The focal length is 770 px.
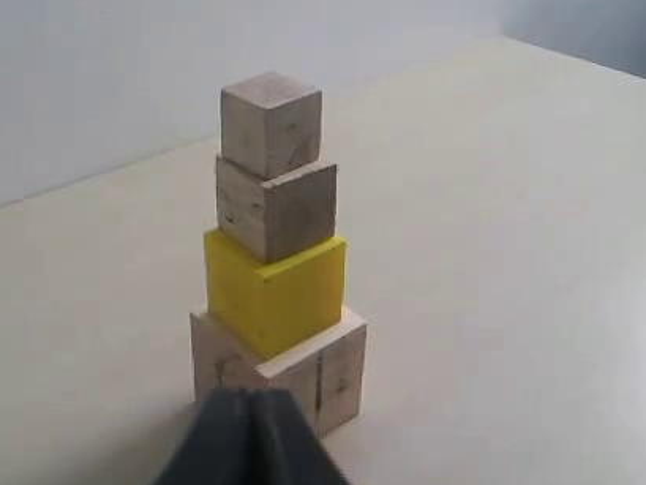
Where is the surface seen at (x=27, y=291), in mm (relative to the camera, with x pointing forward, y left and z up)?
(616, 241, -40)

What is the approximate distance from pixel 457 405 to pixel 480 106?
1.632 feet

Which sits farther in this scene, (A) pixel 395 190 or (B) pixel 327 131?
(B) pixel 327 131

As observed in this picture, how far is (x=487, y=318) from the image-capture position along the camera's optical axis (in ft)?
2.005

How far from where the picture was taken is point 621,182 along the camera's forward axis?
0.793 metres

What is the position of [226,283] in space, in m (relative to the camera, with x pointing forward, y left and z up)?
(0.448, 0.056, -0.024)

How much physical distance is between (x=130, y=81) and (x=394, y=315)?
36.1 centimetres

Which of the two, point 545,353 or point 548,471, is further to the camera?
point 545,353

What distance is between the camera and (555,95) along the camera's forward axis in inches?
38.25

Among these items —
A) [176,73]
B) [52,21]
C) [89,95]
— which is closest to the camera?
[52,21]

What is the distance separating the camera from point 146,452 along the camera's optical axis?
1.589 ft

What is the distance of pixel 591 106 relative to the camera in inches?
37.11

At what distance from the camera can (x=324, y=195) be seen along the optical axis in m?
0.427

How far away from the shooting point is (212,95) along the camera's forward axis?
83.9 centimetres

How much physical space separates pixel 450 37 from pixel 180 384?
2.316ft

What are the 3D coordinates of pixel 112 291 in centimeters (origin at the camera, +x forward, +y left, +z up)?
(62.1, 17.1, -4.0)

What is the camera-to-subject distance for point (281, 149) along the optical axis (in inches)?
15.78

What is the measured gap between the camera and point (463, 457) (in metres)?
0.496

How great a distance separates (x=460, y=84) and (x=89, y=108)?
47.6cm

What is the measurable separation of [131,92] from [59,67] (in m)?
0.084

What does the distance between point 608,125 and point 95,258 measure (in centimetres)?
58.4

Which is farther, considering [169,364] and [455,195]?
[455,195]

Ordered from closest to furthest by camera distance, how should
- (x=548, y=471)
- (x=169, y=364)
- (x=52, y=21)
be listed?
(x=548, y=471) < (x=169, y=364) < (x=52, y=21)
